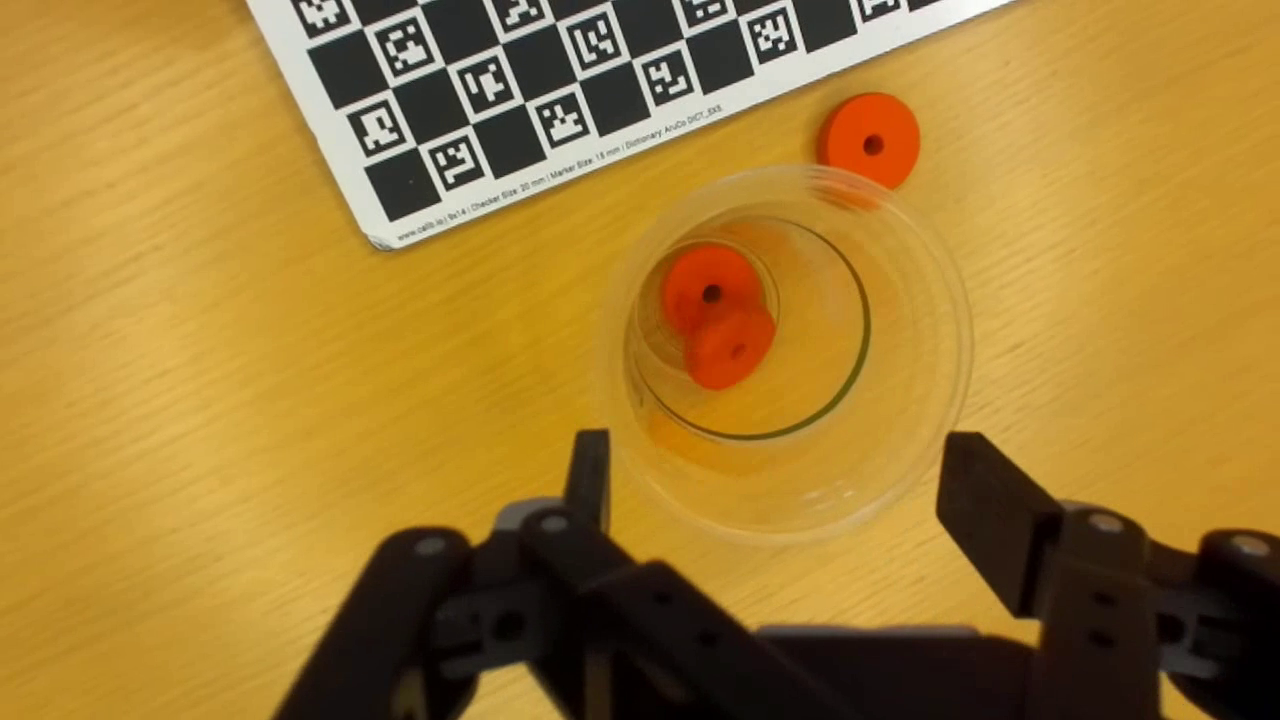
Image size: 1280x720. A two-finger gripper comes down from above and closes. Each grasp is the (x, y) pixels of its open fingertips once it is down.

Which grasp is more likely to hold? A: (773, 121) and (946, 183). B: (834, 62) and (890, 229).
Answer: A

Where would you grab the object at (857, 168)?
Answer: [[779, 134], [943, 162]]

